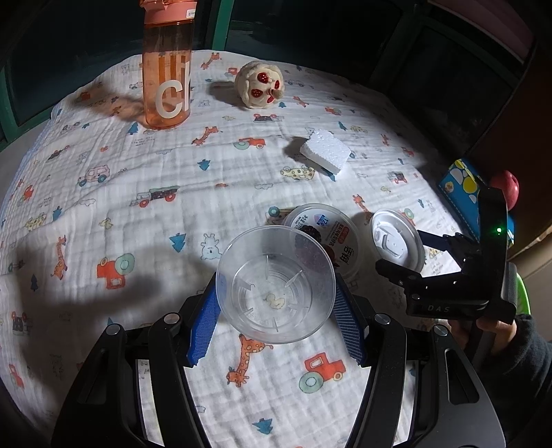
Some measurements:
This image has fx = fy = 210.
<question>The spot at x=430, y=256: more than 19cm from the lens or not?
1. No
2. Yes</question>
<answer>2</answer>
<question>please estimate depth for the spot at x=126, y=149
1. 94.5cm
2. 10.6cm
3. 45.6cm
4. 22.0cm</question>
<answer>4</answer>
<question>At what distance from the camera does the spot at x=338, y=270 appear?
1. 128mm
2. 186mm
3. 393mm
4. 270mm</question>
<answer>2</answer>
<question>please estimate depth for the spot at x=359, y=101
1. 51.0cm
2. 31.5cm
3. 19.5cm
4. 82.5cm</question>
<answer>1</answer>
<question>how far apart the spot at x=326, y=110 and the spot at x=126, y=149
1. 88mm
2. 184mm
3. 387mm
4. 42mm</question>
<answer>3</answer>
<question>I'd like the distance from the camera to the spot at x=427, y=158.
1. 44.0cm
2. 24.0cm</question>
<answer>1</answer>
